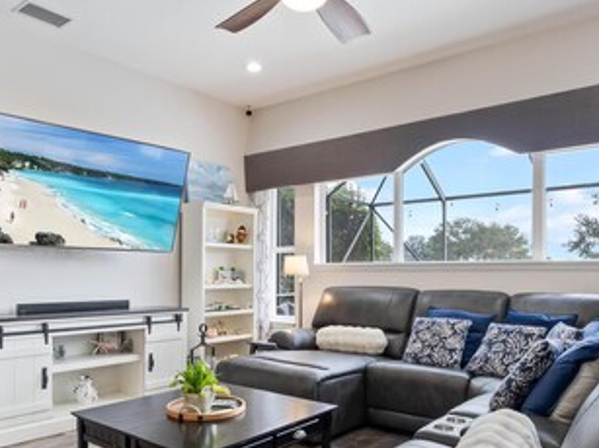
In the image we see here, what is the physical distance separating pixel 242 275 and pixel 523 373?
143 inches

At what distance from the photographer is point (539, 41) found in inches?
169

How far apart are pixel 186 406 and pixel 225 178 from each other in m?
3.51

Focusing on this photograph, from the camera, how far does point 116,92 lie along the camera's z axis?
487 centimetres

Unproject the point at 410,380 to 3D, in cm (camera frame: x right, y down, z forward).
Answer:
(77, 111, 365)

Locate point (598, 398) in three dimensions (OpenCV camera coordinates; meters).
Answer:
(0.76, 0.45, 1.33)

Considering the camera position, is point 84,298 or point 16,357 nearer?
point 16,357

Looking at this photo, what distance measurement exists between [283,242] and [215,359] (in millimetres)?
1495

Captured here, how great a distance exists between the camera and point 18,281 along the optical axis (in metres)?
4.13

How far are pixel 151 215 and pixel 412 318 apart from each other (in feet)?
7.95

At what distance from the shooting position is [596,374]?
2.20m

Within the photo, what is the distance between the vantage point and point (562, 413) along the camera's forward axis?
217cm

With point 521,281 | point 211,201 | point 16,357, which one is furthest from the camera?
point 211,201

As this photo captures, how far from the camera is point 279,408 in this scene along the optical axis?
275cm

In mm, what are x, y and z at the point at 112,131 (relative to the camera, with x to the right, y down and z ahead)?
(-1628, -775, 4800)

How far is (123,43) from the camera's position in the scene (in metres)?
4.51

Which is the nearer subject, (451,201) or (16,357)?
(16,357)

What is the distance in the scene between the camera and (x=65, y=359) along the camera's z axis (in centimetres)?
420

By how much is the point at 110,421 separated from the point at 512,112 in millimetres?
3654

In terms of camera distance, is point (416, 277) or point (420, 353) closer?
point (420, 353)

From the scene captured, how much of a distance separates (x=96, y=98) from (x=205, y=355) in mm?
2514

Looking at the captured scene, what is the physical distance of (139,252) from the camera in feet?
16.0

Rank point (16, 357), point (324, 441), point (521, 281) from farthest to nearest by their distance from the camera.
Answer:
point (521, 281), point (16, 357), point (324, 441)
